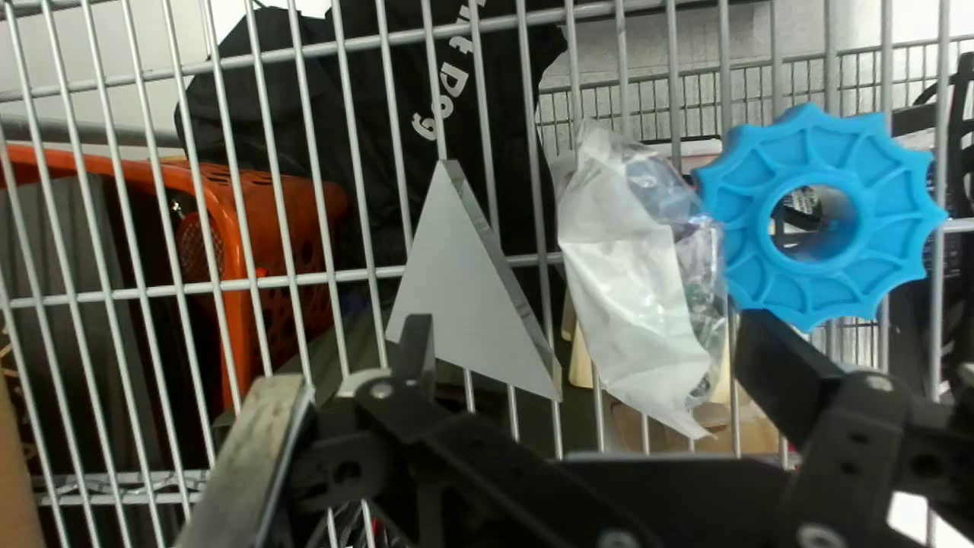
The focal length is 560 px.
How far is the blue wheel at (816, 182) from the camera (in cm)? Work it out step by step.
Actual span ~ 8.0 cm
Opposite edges: (794, 107), (857, 317)
Span in the image = sqrt((857 - 794)**2 + (317 - 107)**2) = 219 px
Depth = focal length * actual span / span in the image = 560 * 8.0 / 219 = 20.5 cm
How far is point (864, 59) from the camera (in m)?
0.77
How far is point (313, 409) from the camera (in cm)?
10.9
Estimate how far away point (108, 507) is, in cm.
35.0
